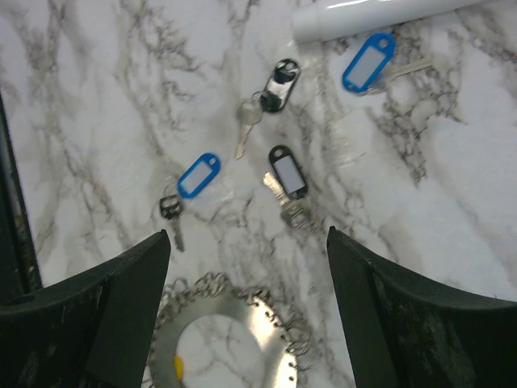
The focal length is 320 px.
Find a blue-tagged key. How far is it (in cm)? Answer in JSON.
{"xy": [376, 52], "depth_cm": 22.8}
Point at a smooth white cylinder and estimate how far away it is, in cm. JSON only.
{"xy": [324, 20], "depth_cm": 23.5}
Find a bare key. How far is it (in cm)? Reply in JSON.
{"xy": [250, 109], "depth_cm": 27.5}
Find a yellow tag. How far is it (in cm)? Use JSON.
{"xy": [178, 363], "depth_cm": 29.0}
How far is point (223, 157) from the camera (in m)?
0.28
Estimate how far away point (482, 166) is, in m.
0.23
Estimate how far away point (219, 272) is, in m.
0.28
